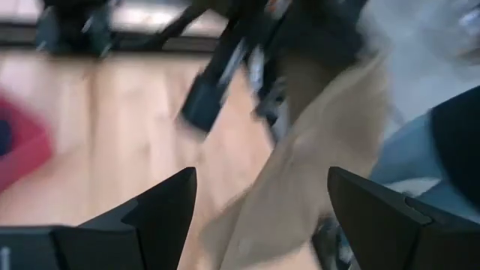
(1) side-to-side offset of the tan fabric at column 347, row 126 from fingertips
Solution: 6.2 centimetres right, approximately.
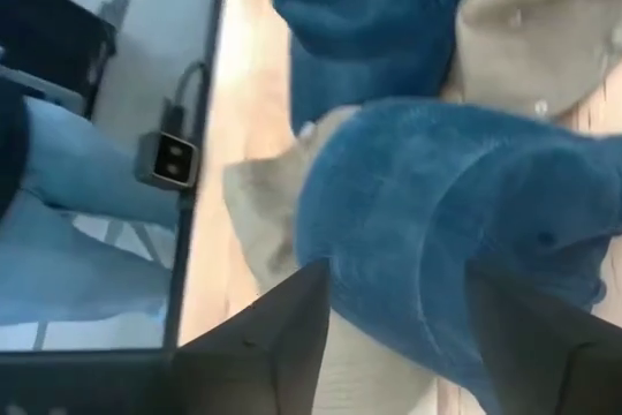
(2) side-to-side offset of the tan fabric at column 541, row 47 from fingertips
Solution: 10.1 centimetres right, approximately.
